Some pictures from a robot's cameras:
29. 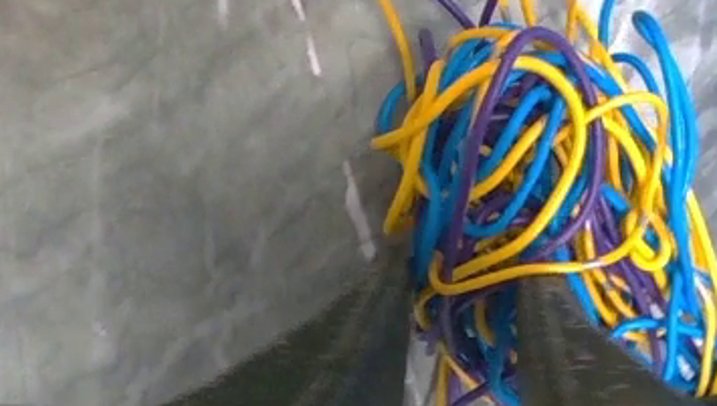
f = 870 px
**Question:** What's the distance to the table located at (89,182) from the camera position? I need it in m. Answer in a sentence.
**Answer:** It's 0.145 m away.

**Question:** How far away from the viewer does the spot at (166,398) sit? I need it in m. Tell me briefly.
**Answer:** Approximately 0.157 m.

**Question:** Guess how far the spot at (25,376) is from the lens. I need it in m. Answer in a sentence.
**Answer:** It's about 0.146 m away.

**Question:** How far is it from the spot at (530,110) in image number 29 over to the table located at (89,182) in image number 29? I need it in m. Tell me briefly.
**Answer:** Somewhere around 0.071 m.

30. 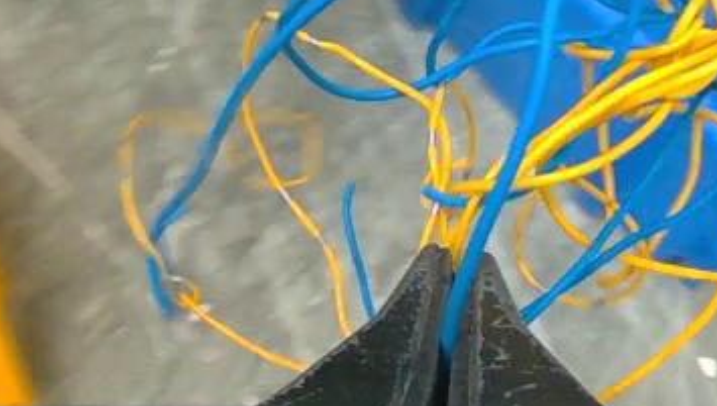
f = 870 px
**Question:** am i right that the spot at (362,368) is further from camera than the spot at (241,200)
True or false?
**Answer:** False

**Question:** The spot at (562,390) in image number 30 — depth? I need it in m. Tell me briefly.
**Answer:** Approximately 0.086 m.

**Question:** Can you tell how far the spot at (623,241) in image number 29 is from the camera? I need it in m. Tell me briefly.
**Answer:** About 0.145 m from the camera.

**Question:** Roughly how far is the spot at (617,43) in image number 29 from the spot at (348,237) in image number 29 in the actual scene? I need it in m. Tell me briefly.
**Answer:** Looks like 0.077 m.

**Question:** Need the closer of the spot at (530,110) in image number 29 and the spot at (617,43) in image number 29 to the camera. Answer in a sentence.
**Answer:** It looks like the spot at (530,110) in image number 29 is nearer.

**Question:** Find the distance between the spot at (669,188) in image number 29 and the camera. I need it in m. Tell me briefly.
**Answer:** Roughly 0.151 m.

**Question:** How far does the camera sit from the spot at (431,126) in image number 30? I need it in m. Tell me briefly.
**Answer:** Depth: 0.432 m.

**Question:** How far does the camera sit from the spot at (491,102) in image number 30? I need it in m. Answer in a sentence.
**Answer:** It's roughly 0.457 m from the lens.

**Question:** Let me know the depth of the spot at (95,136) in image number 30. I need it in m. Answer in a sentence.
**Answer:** That's 0.412 m.

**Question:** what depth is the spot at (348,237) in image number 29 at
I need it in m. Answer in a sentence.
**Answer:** That's 0.168 m.

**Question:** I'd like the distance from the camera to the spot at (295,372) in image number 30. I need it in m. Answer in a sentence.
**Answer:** The spot at (295,372) in image number 30 sits about 0.385 m away.

